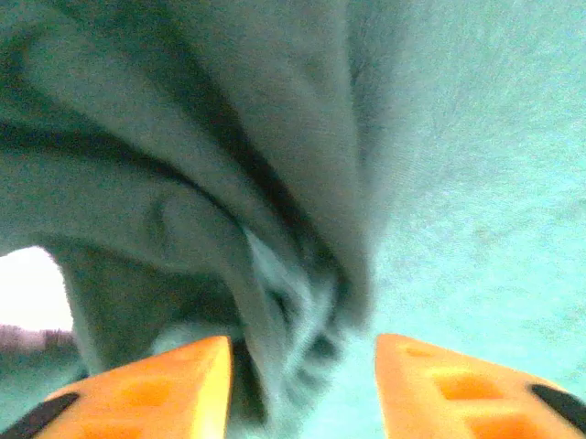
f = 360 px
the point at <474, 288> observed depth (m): 0.160
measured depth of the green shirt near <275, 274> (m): 0.115
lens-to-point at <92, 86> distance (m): 0.079
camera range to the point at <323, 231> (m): 0.111
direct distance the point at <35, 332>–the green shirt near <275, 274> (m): 0.071
